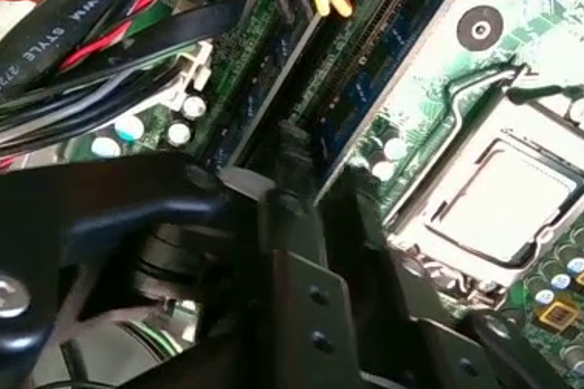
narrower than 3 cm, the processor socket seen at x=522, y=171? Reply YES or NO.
NO
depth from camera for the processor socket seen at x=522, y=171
Close to 17.5 cm.
